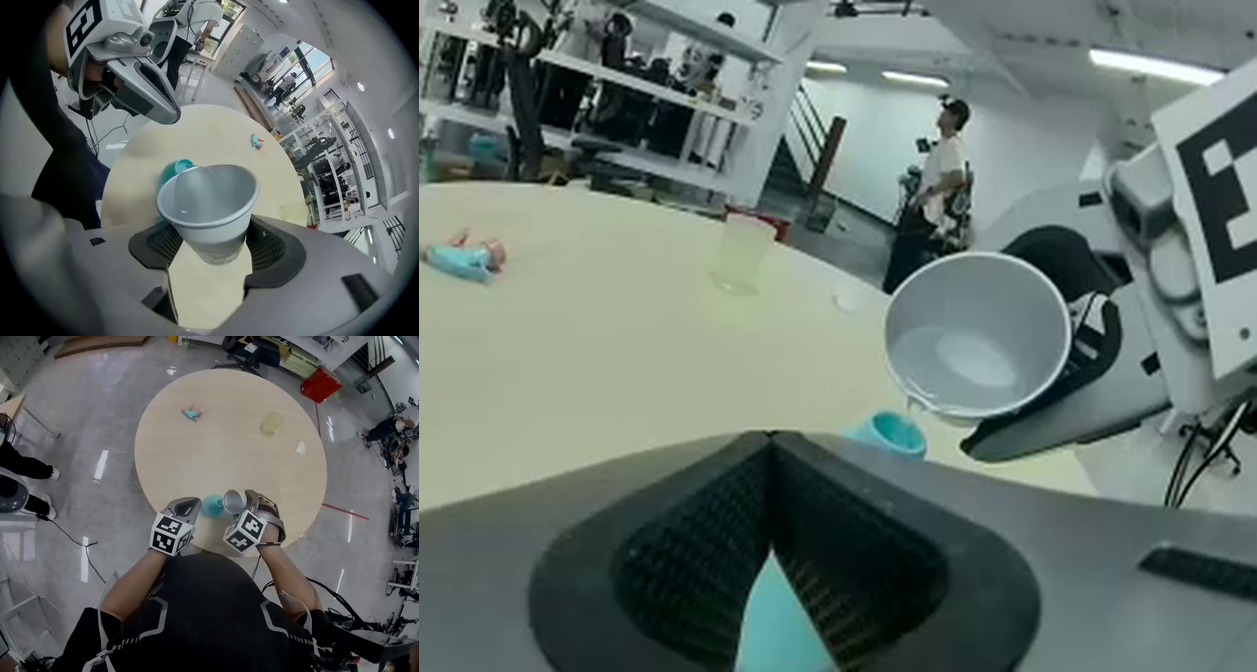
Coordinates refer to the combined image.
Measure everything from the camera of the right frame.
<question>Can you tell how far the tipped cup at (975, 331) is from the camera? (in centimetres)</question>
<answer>20.3 centimetres</answer>
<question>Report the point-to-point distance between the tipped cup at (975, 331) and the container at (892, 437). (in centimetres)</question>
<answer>7.0 centimetres</answer>
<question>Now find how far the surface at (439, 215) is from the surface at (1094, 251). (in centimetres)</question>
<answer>64.4 centimetres</answer>
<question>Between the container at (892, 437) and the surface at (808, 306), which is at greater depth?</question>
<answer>the surface at (808, 306)</answer>
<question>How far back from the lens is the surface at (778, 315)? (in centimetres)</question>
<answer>58.0 centimetres</answer>
